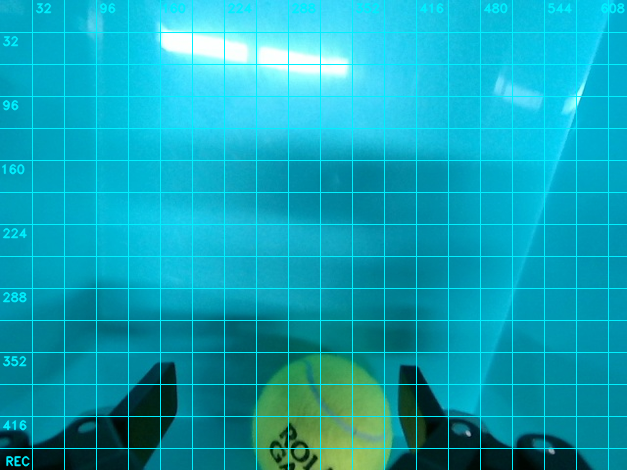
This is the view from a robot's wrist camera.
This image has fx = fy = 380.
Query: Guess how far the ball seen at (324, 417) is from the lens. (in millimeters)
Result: The distance between the lens and the ball seen at (324, 417) is 172mm.
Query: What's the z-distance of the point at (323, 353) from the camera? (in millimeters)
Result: The camera sees the point at (323, 353) at a depth of 215mm.
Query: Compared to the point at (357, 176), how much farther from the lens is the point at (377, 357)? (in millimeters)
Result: Compared with the point at (357, 176), the point at (377, 357) is farther from the lens by 31mm.
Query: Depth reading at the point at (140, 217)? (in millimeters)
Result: The depth of the point at (140, 217) is 185mm.
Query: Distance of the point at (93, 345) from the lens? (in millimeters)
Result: The image puts the point at (93, 345) at a depth of 194mm.
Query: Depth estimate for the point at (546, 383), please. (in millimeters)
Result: Along the camera's viewing axis, the point at (546, 383) is 183mm out.
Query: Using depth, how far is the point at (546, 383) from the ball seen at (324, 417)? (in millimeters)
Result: The ball seen at (324, 417) lies at a distance from the point at (546, 383) of about 109mm.
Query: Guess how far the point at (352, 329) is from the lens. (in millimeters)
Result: Looking through the camera, the point at (352, 329) is about 211mm away.
